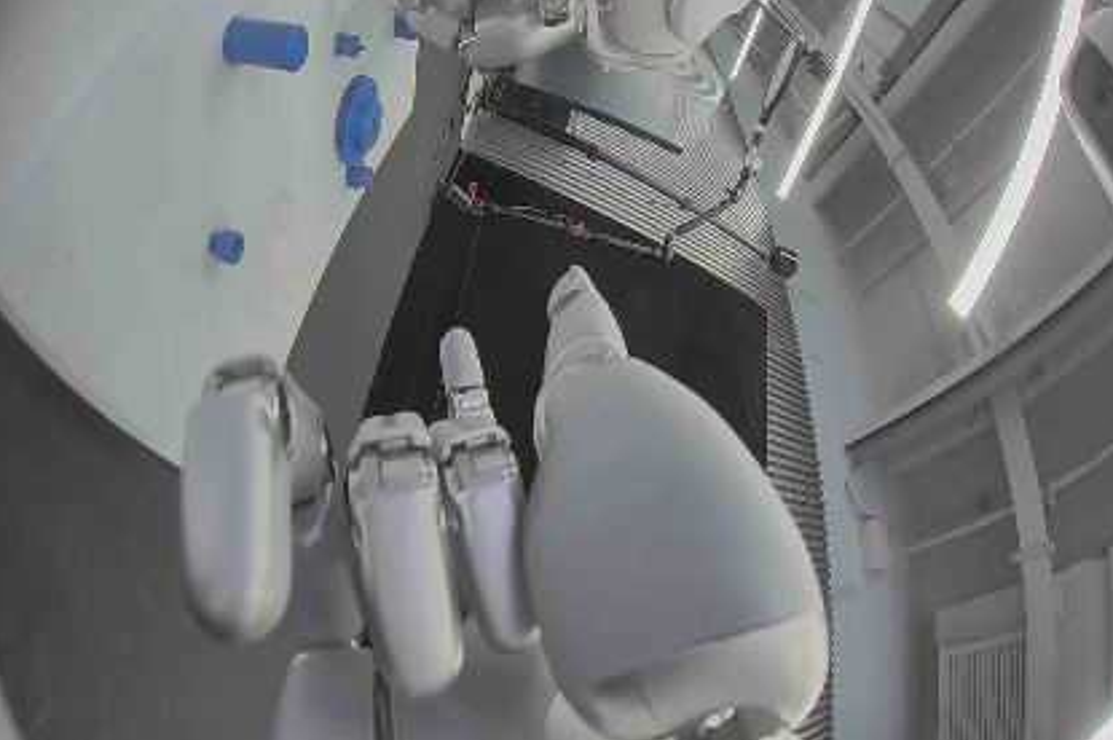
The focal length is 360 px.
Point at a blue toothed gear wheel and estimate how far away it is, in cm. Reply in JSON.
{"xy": [360, 108], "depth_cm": 22.9}
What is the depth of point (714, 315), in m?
1.263
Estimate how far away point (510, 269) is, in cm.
101.8
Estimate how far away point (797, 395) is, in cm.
147.8
